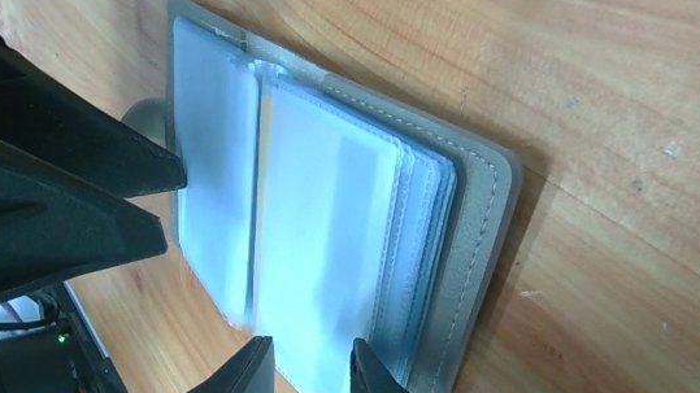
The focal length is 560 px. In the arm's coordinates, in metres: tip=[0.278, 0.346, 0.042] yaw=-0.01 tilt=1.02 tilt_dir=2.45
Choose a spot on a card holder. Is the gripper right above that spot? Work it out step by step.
Card holder: pixel (378, 192)
Spot straight below the gripper: (371, 329)
Gap right in the image ≈ 0.014 m
Gap up in the image ≈ 0.043 m
Image right, in the arm's axes = (cos(yaw), sin(yaw)) = (cos(-0.01), sin(-0.01)) = (1.000, -0.010)
Image up, in the arm's axes = (-sin(yaw), cos(yaw)) = (0.010, 1.000)
Move = gap right × image right + gap up × image up = 0.014 × (1.000, -0.010) + 0.043 × (0.010, 1.000) = (0.014, 0.043) m
Target = tip + move = (0.278, 0.346) + (0.014, 0.043) = (0.292, 0.389) m
Length of the move = √(0.014² + 0.043²) = 0.045 m
Lined up (within 0.02 m)? 0.045 ≥ 0.02, so no
